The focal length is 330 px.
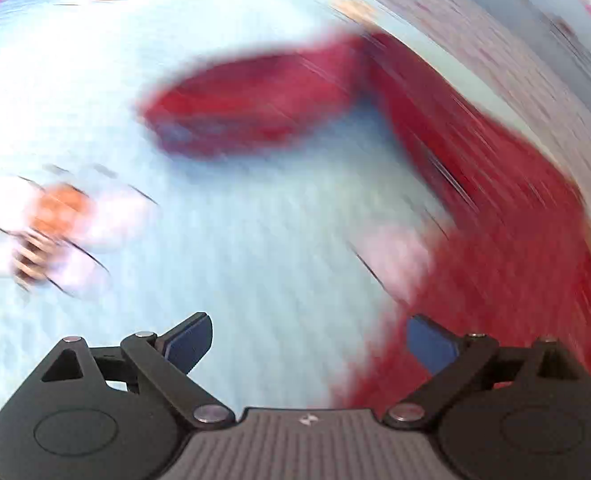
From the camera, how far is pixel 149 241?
0.728ft

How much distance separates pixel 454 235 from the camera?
0.288m

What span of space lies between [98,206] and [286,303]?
160 mm

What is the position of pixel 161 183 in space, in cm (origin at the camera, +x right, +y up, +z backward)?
(-10.5, 4.4, -24.1)

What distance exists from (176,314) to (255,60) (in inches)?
9.89

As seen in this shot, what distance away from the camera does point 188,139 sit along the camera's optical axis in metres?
0.256

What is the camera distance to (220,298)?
0.220 meters

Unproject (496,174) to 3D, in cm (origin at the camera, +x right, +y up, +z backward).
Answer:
(24.0, 7.8, -33.7)

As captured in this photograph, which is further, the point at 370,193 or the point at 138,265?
the point at 370,193

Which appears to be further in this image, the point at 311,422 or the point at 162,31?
the point at 162,31

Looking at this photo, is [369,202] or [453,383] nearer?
[453,383]

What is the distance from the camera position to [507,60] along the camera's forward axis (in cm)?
58.6

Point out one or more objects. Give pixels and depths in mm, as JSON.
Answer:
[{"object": "pale quilted bed cover", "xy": [224, 255], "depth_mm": 233}, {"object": "shirt", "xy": [515, 245], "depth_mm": 307}]

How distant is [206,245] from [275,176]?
0.273ft

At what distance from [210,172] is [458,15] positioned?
2.587ft

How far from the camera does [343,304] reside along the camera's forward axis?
0.785 feet

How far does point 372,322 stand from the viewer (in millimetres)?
238

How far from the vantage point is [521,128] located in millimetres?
421
